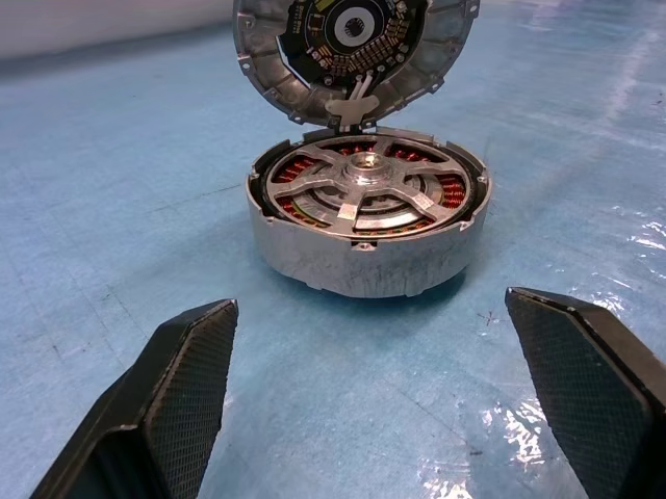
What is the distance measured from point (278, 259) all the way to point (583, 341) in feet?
0.323

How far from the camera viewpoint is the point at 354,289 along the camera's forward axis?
0.452ft

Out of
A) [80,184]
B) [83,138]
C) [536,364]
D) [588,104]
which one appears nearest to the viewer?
[536,364]

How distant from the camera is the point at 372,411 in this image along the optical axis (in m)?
0.122

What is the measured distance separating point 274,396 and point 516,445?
2.80 inches

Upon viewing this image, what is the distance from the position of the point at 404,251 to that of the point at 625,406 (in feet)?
0.244

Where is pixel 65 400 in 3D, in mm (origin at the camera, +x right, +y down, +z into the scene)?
(-82, 45, 124)

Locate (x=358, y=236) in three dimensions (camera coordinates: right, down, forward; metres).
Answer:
(0.008, -0.005, 0.130)

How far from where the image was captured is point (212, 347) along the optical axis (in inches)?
3.43

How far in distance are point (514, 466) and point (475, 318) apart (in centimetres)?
5.1

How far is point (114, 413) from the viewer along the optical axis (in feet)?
0.203

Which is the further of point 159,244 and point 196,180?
point 196,180

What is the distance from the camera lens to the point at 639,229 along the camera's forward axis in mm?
190

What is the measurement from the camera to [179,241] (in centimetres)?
18.3

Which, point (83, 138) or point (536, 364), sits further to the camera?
point (83, 138)

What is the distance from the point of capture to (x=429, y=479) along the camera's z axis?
0.352 ft

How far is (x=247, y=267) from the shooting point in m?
0.170

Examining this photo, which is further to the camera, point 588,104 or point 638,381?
point 588,104

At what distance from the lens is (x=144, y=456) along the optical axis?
61 millimetres

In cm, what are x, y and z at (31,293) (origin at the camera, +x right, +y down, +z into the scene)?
(-11.7, 1.6, 15.7)

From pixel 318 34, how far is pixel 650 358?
0.154 metres

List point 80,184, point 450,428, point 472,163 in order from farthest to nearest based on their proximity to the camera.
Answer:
point 80,184 > point 472,163 > point 450,428

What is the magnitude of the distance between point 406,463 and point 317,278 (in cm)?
6.2
